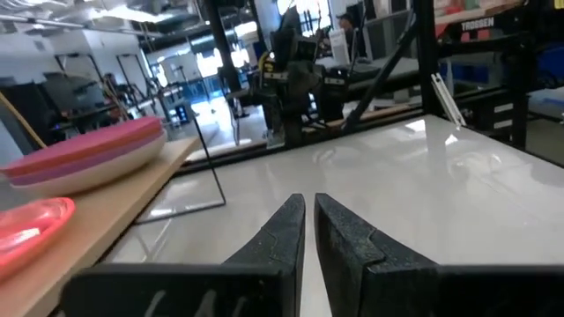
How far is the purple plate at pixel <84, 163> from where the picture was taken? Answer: 319 mm.
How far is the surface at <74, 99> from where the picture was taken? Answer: 3643 mm.
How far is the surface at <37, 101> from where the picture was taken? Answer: 3540 mm.
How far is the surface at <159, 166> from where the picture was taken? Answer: 383 mm.
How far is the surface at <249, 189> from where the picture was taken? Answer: 594 mm.
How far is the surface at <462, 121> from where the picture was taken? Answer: 636 mm.
